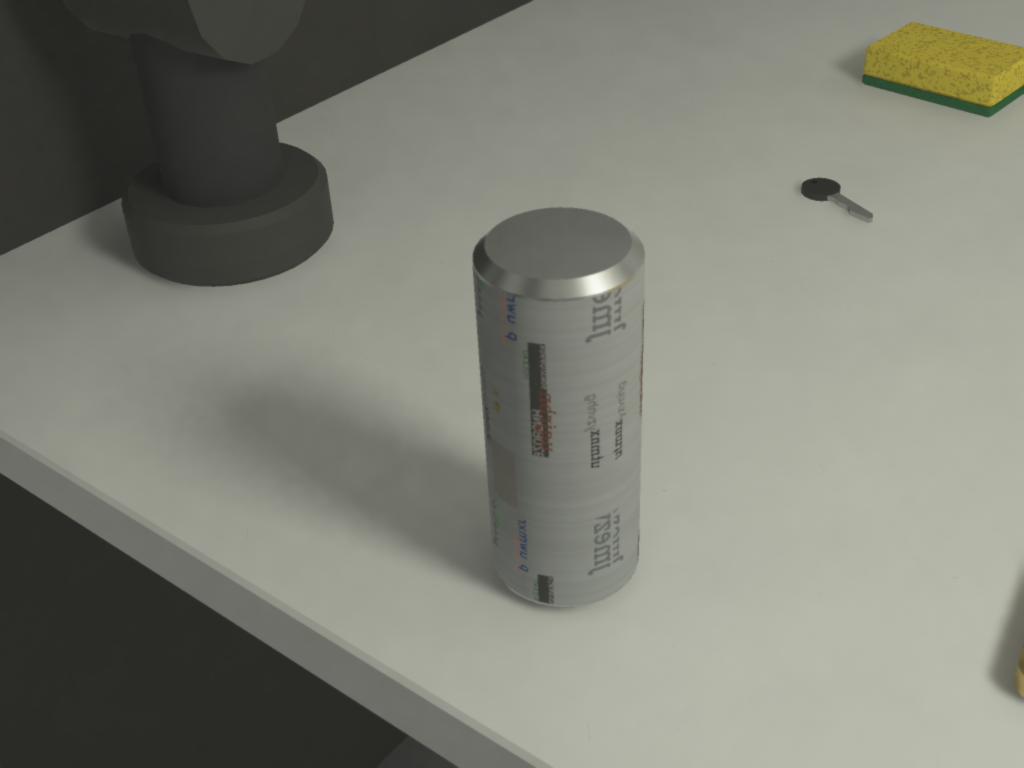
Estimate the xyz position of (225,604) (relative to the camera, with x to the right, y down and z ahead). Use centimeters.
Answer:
(-10.9, 8.4, 48.1)

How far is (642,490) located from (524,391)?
0.400 ft

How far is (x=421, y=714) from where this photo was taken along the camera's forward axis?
423 millimetres

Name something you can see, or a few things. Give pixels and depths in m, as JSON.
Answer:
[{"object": "sponge", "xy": [946, 68], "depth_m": 0.761}, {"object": "key", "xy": [833, 194], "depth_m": 0.680}]

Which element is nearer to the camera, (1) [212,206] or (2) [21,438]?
(2) [21,438]

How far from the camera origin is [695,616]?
43.8 cm

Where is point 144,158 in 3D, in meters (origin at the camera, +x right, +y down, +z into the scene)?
(-0.211, -0.129, 0.724)

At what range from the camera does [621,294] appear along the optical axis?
373mm

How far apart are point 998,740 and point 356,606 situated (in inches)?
8.52

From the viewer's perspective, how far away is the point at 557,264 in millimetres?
374

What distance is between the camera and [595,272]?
36.9 cm

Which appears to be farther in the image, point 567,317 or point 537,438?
point 537,438

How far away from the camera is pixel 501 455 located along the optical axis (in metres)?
0.412

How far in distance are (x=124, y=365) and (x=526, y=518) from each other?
250 millimetres

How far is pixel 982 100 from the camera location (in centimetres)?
75.4

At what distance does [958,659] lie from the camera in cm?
41.8

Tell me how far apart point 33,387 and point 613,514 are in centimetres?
29.4

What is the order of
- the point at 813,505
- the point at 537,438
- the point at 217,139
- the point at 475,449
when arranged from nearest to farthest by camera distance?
1. the point at 537,438
2. the point at 813,505
3. the point at 475,449
4. the point at 217,139
